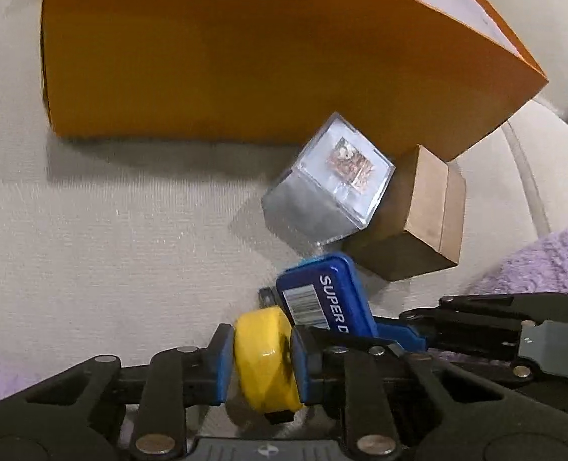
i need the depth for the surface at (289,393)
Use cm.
about 12.5 cm
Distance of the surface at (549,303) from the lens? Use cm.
about 14.3 cm
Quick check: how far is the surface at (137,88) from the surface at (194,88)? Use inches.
about 1.1 in
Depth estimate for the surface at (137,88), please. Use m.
about 0.164 m
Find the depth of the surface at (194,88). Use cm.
about 17.6 cm
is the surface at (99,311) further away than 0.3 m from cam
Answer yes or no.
no
